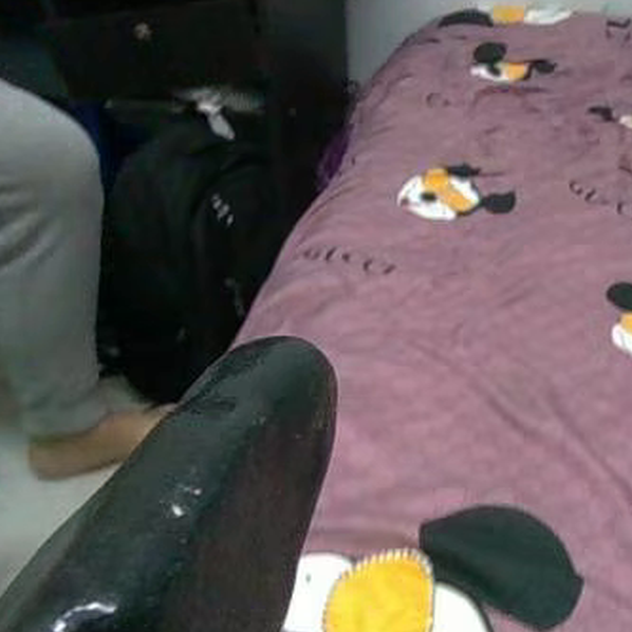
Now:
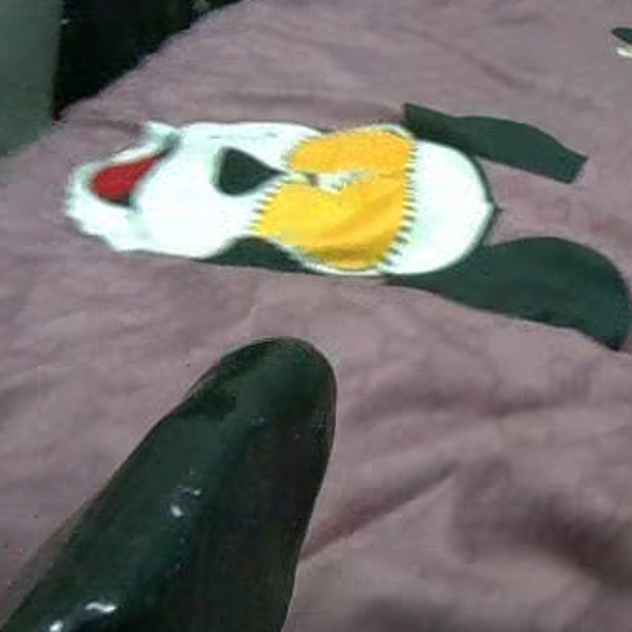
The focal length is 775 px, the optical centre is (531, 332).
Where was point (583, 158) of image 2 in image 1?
[580, 579]
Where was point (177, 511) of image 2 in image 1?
on the gripper
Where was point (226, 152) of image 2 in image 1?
hidden
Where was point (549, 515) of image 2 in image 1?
out of view
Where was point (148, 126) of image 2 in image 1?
hidden
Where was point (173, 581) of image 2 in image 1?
on the gripper
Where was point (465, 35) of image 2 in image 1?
[471, 339]
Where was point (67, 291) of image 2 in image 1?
out of view
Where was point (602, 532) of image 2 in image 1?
out of view
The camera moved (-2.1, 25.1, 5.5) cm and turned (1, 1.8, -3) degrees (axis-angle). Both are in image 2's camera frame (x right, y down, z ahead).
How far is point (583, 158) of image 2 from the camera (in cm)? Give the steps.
In image 1: (580, 579)
Lens distortion: small
Corrected for the turn = (580, 579) rotated by (-1, -1.8, 3) degrees = (542, 595)
Parallax in y = 595 − 158 = 437 px
Pixels from centre = 595 − 332 = 263 px
Depth = (focal length × move down − pixels from centre × move ahead) ÷ parallax = (775 × 25.1 − 263 × 5.5) ÷ 437 = (19452.5 − 1446.5) ÷ 437 = 18006 ÷ 437 = 41.2 cm
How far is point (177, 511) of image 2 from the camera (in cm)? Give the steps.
In image 1: it moves with the camera, so can't triangulate
Estimated depth ≈ 6.2 cm
